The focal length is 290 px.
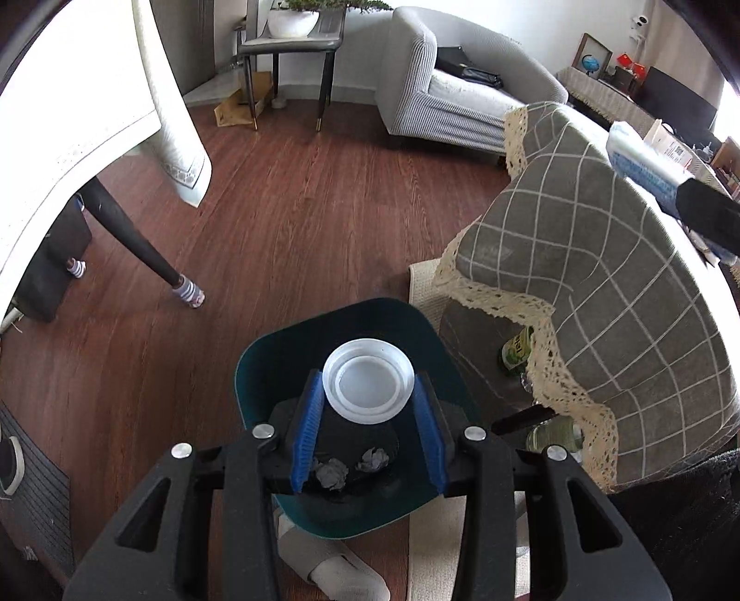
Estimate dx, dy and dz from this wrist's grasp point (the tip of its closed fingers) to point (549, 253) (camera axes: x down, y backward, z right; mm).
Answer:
(-81, -80, 159)

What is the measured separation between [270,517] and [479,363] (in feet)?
1.580

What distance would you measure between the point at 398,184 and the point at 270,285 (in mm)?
579

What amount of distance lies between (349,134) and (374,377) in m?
1.245

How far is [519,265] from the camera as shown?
0.237m

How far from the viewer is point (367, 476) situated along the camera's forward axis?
0.457 meters

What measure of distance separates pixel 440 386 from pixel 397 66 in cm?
103.3

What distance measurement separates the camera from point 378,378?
0.129 meters

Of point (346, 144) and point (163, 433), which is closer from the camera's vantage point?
point (163, 433)

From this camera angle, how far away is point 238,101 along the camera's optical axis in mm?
1119

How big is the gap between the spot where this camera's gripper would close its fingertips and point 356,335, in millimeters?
249

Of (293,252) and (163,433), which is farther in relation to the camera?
(293,252)

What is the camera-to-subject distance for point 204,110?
3.937ft

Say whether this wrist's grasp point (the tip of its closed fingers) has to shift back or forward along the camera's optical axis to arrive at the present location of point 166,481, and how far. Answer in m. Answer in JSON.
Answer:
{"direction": "back", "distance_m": 0.081}

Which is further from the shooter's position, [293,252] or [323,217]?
[323,217]

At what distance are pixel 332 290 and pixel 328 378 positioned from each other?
0.555 meters

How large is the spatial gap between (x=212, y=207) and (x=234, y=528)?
93.0 cm

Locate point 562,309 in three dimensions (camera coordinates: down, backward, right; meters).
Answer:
(0.003, -0.194, 0.159)

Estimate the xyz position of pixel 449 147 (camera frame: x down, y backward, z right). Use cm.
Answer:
(-75.3, -115.7, 38.7)

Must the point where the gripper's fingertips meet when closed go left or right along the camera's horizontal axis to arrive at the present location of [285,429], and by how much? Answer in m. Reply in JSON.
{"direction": "left", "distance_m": 0.025}

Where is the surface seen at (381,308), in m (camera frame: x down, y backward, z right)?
(0.002, -0.339, 0.017)

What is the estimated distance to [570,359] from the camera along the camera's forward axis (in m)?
0.168

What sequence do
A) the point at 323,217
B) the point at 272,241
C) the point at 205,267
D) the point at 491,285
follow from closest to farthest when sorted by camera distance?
the point at 491,285, the point at 205,267, the point at 272,241, the point at 323,217

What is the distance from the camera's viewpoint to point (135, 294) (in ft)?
1.885

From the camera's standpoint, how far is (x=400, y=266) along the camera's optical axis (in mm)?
735

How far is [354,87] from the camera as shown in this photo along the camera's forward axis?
1232mm

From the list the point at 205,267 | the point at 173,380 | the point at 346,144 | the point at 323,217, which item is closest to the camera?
the point at 173,380
